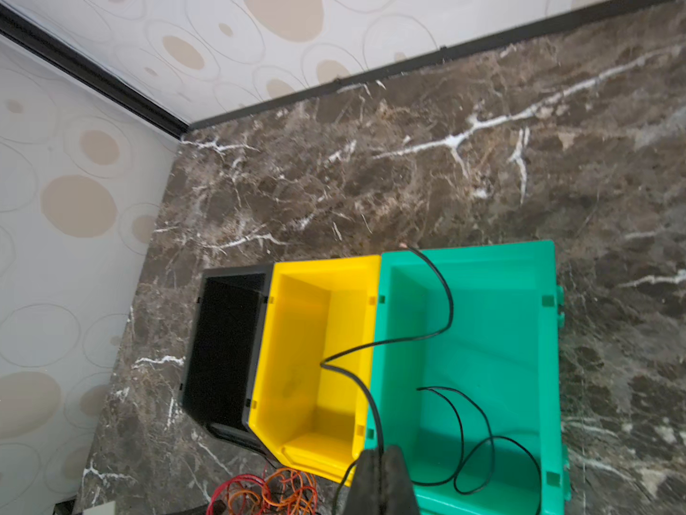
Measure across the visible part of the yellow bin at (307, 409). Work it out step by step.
Real span ≈ 18.4 cm
Edges: (303, 470), (321, 260)
Apparent span = √((321 - 303)² + (470 - 260)²) = 211 px
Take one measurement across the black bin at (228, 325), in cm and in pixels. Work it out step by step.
Real span ≈ 18.1 cm
Edges: (224, 440), (226, 267)
Apparent span = √((226 - 224)² + (440 - 267)²) = 173 px
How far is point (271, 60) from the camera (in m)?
0.475
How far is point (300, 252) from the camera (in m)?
0.409
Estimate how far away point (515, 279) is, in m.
0.240
